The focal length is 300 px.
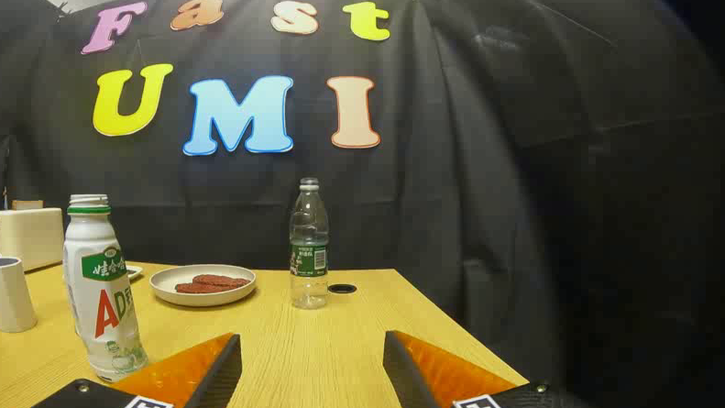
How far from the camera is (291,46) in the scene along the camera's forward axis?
0.907 meters

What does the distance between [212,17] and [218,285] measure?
1.110 metres

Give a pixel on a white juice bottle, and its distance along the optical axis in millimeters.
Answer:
(101, 295), 163 millimeters

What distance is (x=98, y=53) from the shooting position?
708 mm

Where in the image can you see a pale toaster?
(27, 237)

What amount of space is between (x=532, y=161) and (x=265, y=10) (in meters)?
1.101

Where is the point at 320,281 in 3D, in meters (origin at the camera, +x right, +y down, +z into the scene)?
(-0.065, 0.140, 0.459)

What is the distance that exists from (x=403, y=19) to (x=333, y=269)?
1.141 metres

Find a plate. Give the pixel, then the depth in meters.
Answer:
(203, 295), 0.394 meters

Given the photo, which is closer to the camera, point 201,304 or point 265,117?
point 201,304

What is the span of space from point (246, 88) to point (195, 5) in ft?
1.895

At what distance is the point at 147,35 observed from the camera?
2.522 ft

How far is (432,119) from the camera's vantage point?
0.952 metres

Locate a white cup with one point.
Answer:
(5, 293)

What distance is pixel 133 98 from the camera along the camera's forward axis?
0.762 meters

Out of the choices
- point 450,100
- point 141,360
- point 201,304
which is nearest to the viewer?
point 141,360

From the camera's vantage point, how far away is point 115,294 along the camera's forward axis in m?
0.174

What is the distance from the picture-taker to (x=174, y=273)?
0.501 metres

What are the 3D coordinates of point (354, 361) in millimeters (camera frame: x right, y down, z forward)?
(-3, 190, 278)

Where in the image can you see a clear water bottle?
(309, 245)

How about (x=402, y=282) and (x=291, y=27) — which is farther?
(x=291, y=27)

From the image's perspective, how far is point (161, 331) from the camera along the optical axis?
299mm
